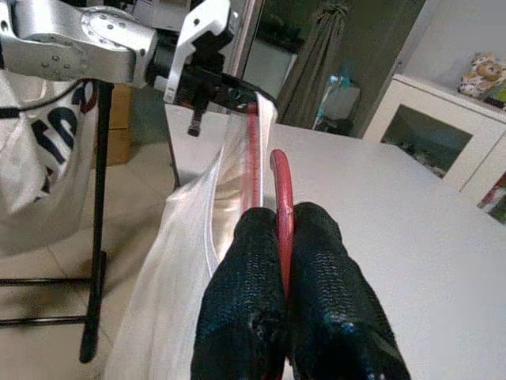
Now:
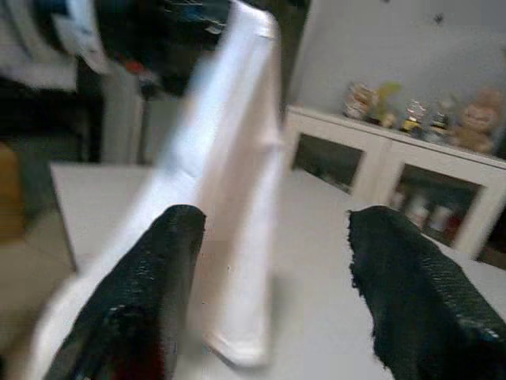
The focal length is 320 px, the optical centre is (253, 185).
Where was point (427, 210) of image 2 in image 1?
out of view
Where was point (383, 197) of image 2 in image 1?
[479, 189]
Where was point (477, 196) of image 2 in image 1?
out of view
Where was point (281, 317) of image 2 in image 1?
hidden
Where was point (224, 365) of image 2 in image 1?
hidden
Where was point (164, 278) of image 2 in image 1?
on the gripper
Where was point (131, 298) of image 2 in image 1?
on the gripper
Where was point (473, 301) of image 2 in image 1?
on the gripper
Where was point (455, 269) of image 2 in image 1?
on the gripper
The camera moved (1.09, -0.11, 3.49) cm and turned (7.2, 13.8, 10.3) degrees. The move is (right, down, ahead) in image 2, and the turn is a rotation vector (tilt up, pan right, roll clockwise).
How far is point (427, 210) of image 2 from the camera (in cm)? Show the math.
Match in image 1: out of view, so can't triangulate
Estimated depth ≈ 116.2 cm
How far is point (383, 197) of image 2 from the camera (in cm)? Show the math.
Match in image 1: (479, 189)
Lens distortion: small
With the camera's turn undone = (479, 189) rotated by (-7.2, -13.8, -10.3) degrees = (380, 197)
Shift in x = 380 - 383 = -3 px, too small to triangulate
Estimated depth ≈ 114.4 cm
